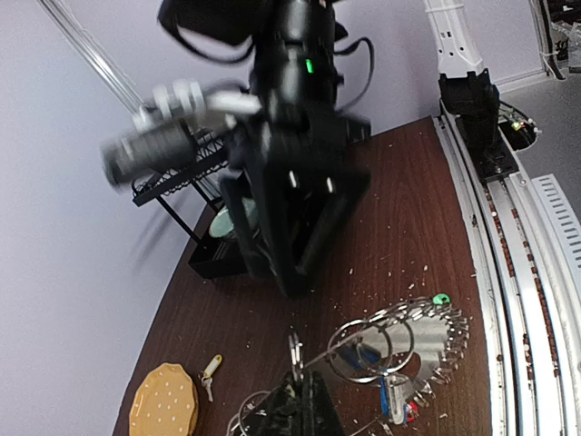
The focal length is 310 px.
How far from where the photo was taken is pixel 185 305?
2.101ft

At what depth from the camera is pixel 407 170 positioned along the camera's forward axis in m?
0.542

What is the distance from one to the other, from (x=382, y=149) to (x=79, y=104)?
0.778 m

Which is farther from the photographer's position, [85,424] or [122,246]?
[122,246]

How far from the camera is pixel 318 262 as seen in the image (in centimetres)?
17.2

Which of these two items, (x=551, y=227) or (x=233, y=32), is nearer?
(x=233, y=32)

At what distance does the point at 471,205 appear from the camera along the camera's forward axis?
41.2 cm

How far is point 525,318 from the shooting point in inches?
10.64

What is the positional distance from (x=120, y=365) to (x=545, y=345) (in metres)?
0.779

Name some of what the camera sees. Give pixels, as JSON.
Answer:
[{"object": "keyring", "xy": [212, 366]}]

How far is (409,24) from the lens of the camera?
498mm

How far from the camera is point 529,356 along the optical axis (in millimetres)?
242

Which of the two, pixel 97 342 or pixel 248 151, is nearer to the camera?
pixel 248 151

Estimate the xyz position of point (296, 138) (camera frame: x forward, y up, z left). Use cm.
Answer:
(14.9, 4.5, 0.2)

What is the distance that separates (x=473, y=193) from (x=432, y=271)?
15.3 centimetres

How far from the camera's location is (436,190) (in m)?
0.470

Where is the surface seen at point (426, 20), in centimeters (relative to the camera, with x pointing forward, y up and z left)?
(48.1, 41.4, -25.4)

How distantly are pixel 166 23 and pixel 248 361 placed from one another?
453mm
